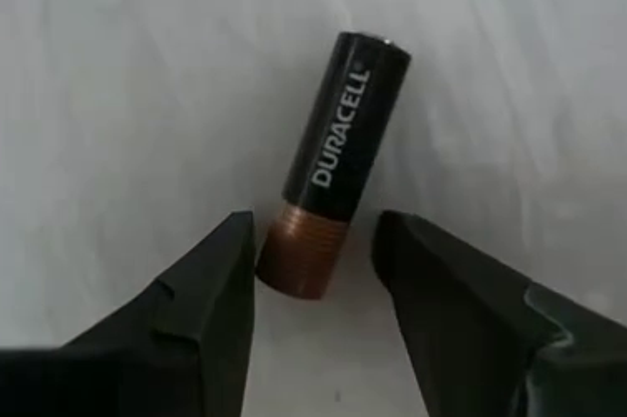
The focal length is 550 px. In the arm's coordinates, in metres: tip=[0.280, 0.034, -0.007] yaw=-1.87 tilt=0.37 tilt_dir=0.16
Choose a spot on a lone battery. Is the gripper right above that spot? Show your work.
Lone battery: at (331, 163)
Going straight down, the gripper lands at: (329, 246)
Gap right in the image ≈ 0.001 m
Gap up in the image ≈ 0.017 m
Image right, in the arm's axes = (cos(yaw), sin(yaw)) = (cos(-1.87), sin(-1.87)) = (-0.295, -0.956)
Image up, in the arm's axes = (-sin(yaw), cos(yaw)) = (0.956, -0.295)
Move = gap right × image right + gap up × image up = 0.001 × (-0.295, -0.956) + 0.017 × (0.956, -0.295) = (0.016, -0.006) m
Target = tip + move = (0.280, 0.034) + (0.016, -0.006) = (0.296, 0.028) m
Length of the move = √(0.016² + (-0.006)²) = 0.017 m
Lined up (within 0.02 m)? 0.017 < 0.02, so yes
